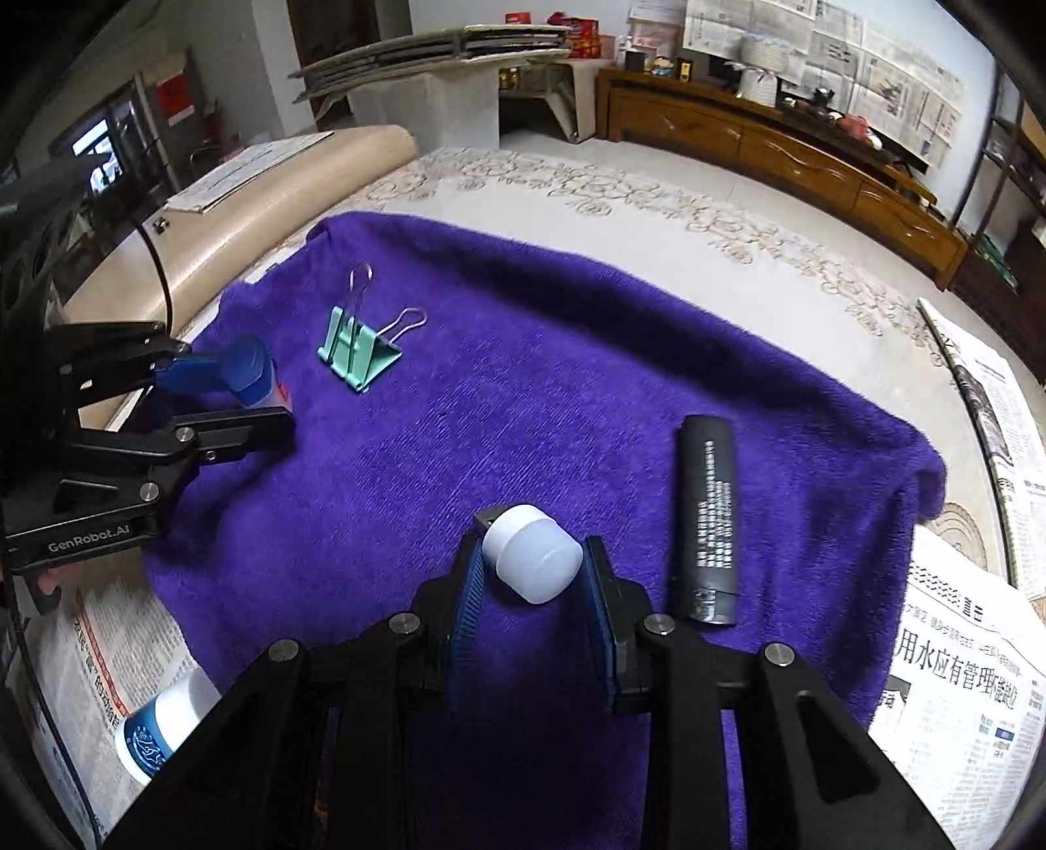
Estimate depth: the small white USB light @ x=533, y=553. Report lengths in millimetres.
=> ~106 mm
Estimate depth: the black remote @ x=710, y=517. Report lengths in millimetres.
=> ~124 mm
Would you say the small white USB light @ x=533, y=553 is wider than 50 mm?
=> no
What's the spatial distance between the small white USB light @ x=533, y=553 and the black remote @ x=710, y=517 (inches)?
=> ~2.4 in
